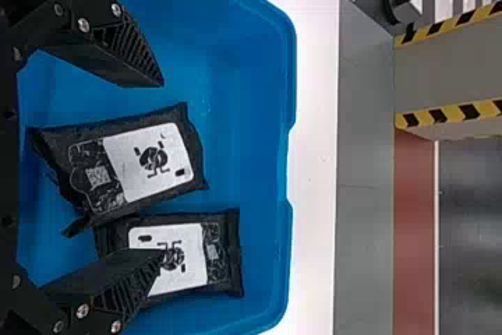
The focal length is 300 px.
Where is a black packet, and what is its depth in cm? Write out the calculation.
Pixel: (124, 162)
Opposite edges: (57, 180), (195, 133)
Size in pixels = √((195 − 57)² + (180 − 133)²) = 146 px
Real size ≈ 12.0 cm
Distance from the camera = focal length × real size / size in pixels = 300 × 12.0 / 146 = 24.7 cm
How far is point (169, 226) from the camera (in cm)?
26.8
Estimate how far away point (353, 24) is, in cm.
197.8
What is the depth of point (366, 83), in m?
2.05
